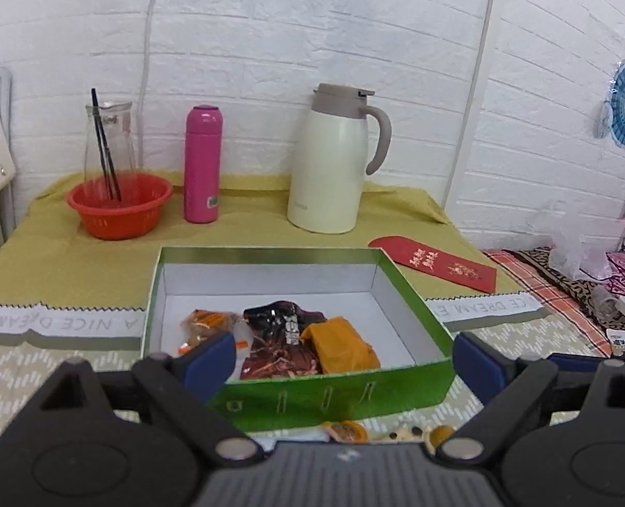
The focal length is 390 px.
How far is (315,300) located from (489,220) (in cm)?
64.1

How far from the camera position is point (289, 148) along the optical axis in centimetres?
72.0

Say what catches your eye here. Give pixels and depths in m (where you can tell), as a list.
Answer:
- red envelope (434, 262): 0.629 m
- shallow green box (339, 396): 0.301 m
- red basket (118, 204)
- desk (55, 271): 0.452 m

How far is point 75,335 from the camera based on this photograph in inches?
14.21

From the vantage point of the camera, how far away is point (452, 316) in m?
0.494

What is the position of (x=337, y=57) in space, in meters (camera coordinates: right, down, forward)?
(0.040, -0.366, 0.652)

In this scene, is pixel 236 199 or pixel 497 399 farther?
pixel 236 199

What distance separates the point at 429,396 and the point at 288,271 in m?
0.227

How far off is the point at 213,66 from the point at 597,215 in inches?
48.21

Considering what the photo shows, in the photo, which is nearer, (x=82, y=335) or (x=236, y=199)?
(x=82, y=335)

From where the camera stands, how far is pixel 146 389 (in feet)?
0.266

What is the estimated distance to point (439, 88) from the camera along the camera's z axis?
72.3cm

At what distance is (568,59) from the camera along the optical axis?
73.9cm

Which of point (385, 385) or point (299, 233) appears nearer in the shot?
point (385, 385)

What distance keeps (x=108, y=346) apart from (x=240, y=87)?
493mm

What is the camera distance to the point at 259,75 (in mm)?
640

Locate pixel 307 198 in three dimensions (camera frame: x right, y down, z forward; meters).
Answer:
(-0.009, -0.095, 0.666)

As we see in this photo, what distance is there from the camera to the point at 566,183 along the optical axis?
3.045 feet
